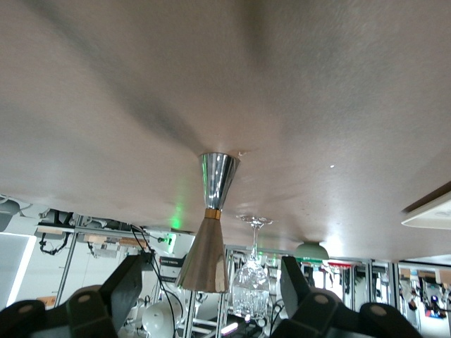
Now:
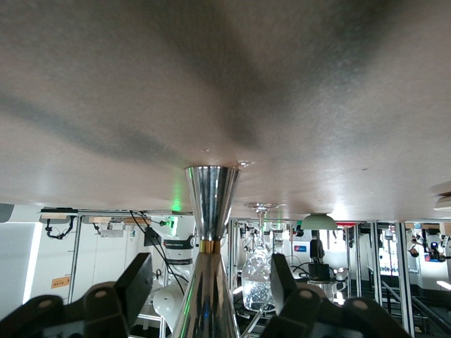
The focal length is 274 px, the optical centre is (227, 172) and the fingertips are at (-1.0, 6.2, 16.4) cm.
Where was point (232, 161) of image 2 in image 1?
[237, 149]
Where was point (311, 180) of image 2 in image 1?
[303, 182]
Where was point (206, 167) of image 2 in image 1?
[215, 153]
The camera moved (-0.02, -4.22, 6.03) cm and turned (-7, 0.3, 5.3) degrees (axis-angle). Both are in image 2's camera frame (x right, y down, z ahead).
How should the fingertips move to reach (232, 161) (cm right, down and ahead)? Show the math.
Match in image 1: (237, 149)
Lens distortion: small
Corrected for the turn = (237, 149) rotated by (7, -0.3, -5.3) degrees = (232, 114)
Shift in y = 114 - 161 = -47 px
Pixels from centre = 114 - 172 = -58 px
Depth = (focal length * move down - pixels from centre * move ahead) / shift = (274 * (-4.22) - (-58) * 6.03) / (-47) = (-1156.28 - (-349.74)) / (-47) = -806.54 / (-47) = 17.2 cm
Right of the camera = (x - centre x) * depth / focal length = (232 - 227) * 17.2 / 274 = 0.3 cm
Down from the camera = (y - centre y) * depth / focal length = (161 - 172) * 17.2 / 274 = -0.7 cm
Offset = (right, down, depth) - fingertips = (0.3, -0.7, 17.2) - (-1.0, 6.2, 16.4) = (1.3, -6.9, 0.8) cm
Would closing now pinch that exact spot? no
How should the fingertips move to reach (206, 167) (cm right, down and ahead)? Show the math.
Match in image 1: (215, 153)
Lens distortion: small
Corrected for the turn = (215, 153) rotated by (7, -0.3, -5.3) degrees = (210, 120)
Shift in y = 120 - 167 = -47 px
Pixels from centre = 120 - 172 = -52 px
Depth = (focal length * move down - pixels from centre * move ahead) / shift = (274 * (-4.22) - (-52) * 6.03) / (-47) = (-1156.28 - (-313.56)) / (-47) = -842.72 / (-47) = 17.9 cm
Right of the camera = (x - centre x) * depth / focal length = (206 - 227) * 17.9 / 274 = -1.4 cm
Down from the camera = (y - centre y) * depth / focal length = (167 - 172) * 17.9 / 274 = -0.3 cm
Offset = (right, down, depth) - fingertips = (-1.4, -0.3, 17.9) - (-1.0, 6.2, 16.4) = (-0.4, -6.5, 1.5) cm
Would closing now pinch that exact spot? no
